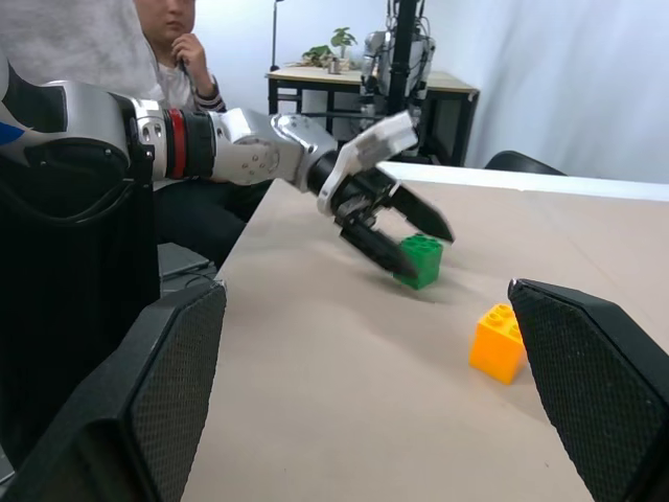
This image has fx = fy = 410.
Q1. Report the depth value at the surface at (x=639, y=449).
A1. around 61 mm

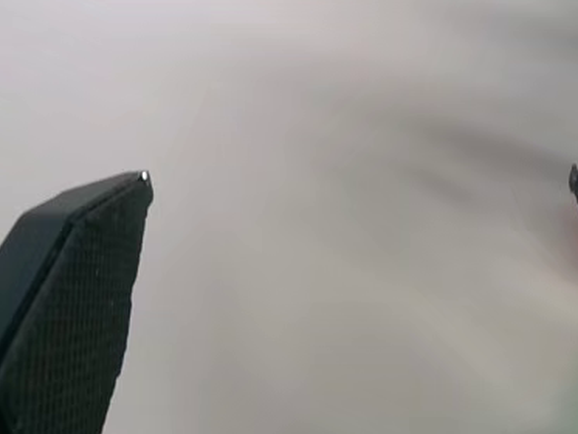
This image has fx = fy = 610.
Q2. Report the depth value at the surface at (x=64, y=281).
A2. around 70 mm

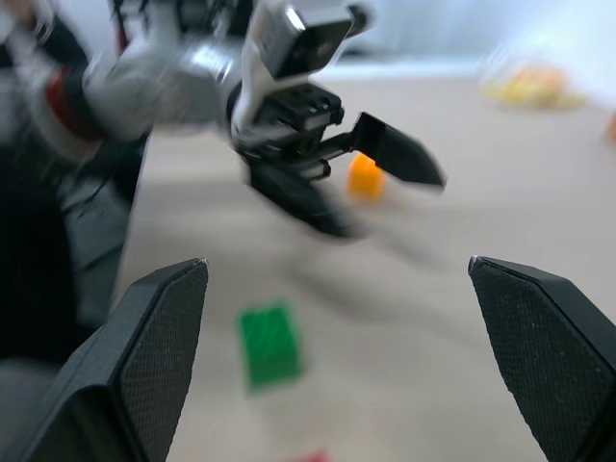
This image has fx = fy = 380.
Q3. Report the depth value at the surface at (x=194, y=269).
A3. around 95 mm

